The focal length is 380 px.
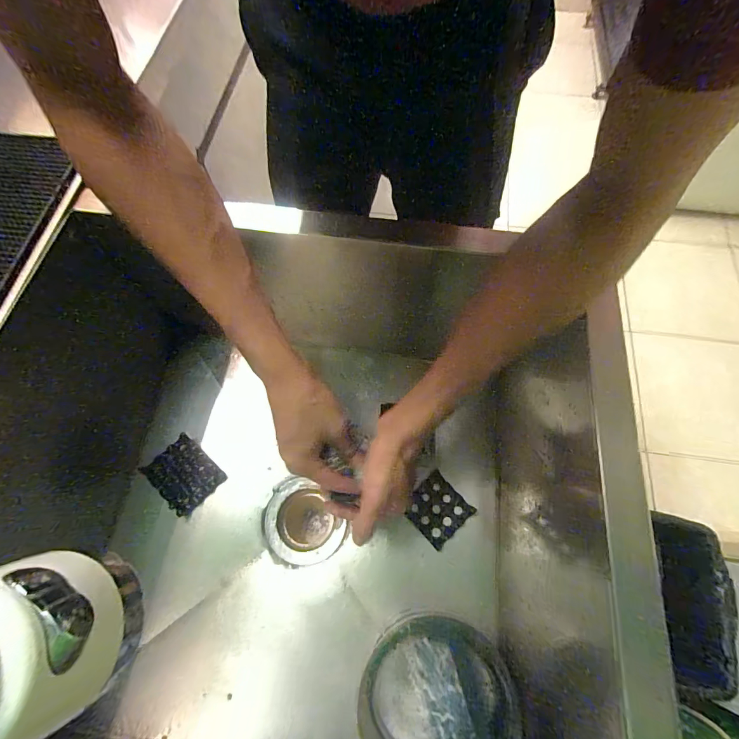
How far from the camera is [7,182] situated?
1.856 feet

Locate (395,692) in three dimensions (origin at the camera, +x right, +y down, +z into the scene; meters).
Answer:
(0.027, 0.333, 0.397)

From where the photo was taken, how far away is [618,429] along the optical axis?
11.74 inches

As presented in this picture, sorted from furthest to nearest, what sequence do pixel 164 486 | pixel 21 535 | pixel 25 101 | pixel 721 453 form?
pixel 721 453
pixel 25 101
pixel 164 486
pixel 21 535

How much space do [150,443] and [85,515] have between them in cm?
10.4

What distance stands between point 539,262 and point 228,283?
28.0cm

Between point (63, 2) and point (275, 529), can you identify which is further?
point (275, 529)

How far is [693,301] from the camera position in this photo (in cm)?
140.9

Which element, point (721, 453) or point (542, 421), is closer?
point (542, 421)

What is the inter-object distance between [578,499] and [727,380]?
4.240ft

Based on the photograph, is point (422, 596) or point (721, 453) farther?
point (721, 453)

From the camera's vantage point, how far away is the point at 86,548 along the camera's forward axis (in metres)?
0.431

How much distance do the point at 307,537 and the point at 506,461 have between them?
1.000 ft

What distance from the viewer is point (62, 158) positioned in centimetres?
66.8

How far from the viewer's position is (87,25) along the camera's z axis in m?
0.275

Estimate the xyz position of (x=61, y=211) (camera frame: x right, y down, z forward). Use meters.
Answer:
(-0.304, -0.156, 0.380)

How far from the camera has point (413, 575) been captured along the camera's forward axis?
49.1 cm

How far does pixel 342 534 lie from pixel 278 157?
55.6 cm

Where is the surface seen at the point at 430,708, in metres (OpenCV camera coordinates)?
(0.061, 0.339, 0.384)

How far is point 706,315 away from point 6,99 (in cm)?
195.3

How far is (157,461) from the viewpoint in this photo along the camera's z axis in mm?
505

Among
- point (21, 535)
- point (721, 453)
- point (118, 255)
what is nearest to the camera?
point (21, 535)

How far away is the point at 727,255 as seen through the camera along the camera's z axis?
137.8 centimetres
